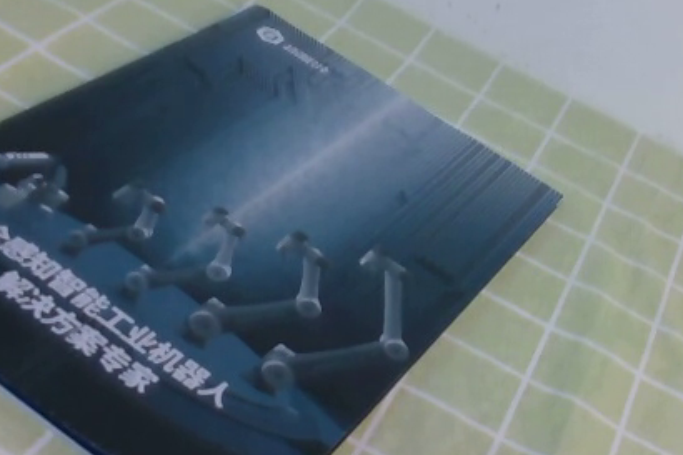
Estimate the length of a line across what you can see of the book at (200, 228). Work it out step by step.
Physical size ≈ 20.9 cm
Endpoints: (41, 104), (396, 380)
Size in the image = √((396 - 41)² + (380 - 104)²) = 450 px
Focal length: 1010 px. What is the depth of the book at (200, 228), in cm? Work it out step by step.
Distance = focal length · physical size / size in the image = 1010 · 20.9 / 450 = 46.9 cm
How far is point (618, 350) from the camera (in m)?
0.490
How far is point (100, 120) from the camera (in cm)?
47.4
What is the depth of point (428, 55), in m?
0.621
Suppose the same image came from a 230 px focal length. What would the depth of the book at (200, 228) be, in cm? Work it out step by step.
Distance = focal length · physical size / size in the image = 230 · 20.9 / 450 = 10.7 cm
